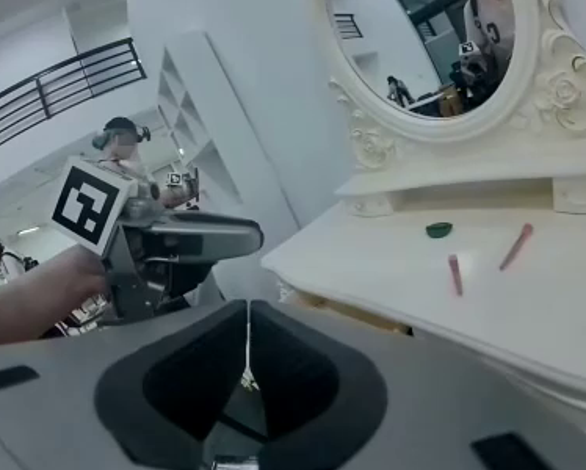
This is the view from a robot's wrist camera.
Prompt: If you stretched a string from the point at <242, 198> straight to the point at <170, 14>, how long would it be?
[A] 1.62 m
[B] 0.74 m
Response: A

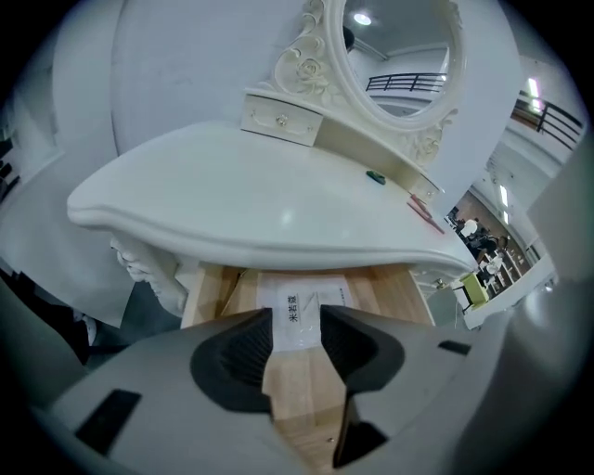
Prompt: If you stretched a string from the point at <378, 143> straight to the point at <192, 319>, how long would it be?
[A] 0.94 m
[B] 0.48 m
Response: B

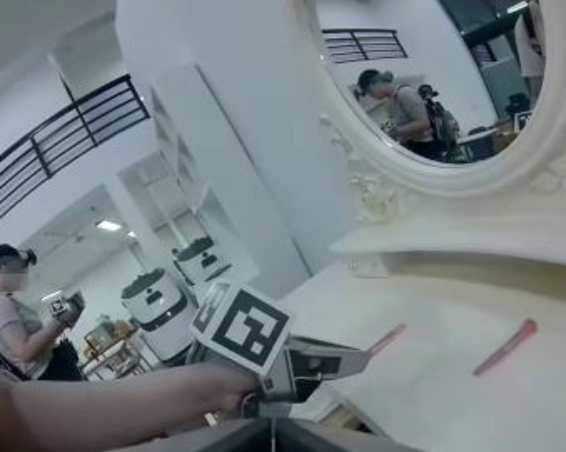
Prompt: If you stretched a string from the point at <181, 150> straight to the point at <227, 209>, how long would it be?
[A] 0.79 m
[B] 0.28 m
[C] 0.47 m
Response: C

